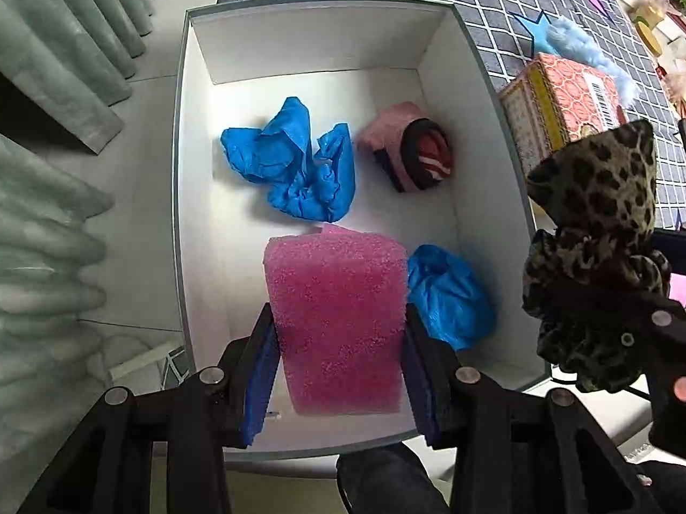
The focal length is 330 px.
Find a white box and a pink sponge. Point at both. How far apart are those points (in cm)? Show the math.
White box: pixel (304, 41), depth: about 23.7 cm
Pink sponge: pixel (338, 320), depth: about 10.2 cm
Gap across the image: about 18.5 cm
Depth gap = 23.7 - 10.2 = 13.5 cm
Total distance = sqrt(gap across the image^2 + depth gap^2) = sqrt(18.5^2 + 13.5^2) = 22.9 cm
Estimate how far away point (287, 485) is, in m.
0.615
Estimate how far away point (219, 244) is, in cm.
24.5
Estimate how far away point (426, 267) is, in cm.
23.3
